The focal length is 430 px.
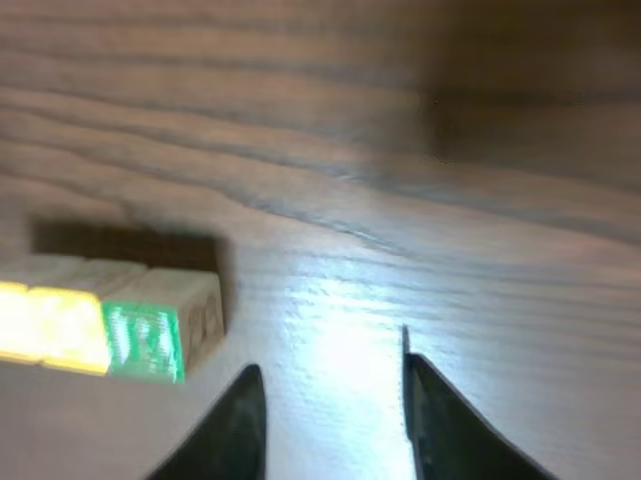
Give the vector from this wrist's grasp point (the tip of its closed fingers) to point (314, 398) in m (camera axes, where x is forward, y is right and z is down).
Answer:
(0.077, -0.003, 0.028)

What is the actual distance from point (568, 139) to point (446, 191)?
3.7 centimetres

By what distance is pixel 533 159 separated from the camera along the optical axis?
127 millimetres

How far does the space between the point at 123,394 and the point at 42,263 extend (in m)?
0.069

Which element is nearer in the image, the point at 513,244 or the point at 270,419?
the point at 513,244

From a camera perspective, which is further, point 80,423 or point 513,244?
point 80,423

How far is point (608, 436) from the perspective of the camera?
14.6 cm

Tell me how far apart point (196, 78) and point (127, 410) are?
5.99 inches

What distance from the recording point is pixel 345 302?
0.156 metres

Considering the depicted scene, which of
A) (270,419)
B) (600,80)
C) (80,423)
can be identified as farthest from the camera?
(80,423)

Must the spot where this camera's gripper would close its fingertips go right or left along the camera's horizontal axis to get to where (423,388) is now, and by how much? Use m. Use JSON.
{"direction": "right", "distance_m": 0.018}

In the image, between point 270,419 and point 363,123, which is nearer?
point 363,123

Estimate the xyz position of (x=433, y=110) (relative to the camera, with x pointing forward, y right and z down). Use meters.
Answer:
(0.130, 0.034, -0.039)

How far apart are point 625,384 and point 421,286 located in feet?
0.238

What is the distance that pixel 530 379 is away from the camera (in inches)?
5.78

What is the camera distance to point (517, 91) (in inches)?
4.82

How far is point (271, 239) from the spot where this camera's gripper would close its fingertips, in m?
0.072

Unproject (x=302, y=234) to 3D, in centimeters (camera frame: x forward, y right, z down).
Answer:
(15.2, -0.6, -0.2)

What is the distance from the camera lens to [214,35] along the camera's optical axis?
0.139 m

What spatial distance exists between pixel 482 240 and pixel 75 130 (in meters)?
0.152

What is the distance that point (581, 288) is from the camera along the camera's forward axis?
134 millimetres

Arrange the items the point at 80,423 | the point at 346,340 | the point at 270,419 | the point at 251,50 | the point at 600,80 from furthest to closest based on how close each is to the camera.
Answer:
the point at 80,423
the point at 270,419
the point at 346,340
the point at 251,50
the point at 600,80

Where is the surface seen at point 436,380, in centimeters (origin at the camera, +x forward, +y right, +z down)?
(7.9, 2.1, 2.6)

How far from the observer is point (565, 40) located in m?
0.116

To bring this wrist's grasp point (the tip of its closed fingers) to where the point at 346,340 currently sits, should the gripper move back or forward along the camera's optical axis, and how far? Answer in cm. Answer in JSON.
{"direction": "forward", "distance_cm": 6.5}

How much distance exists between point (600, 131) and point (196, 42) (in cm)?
12.6

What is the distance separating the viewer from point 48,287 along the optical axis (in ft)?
0.503
